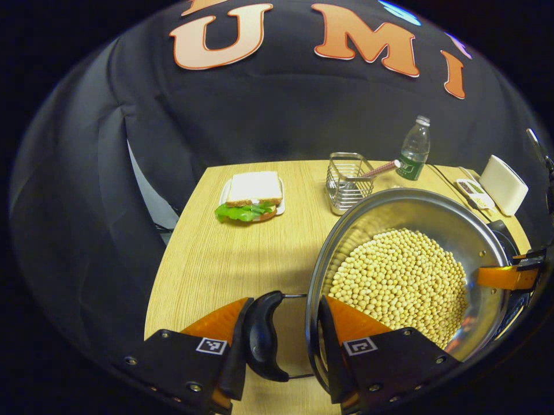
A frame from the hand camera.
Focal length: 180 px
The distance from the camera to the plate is 362 mm.
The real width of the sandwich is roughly 109 mm.
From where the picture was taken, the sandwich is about 348 mm away.
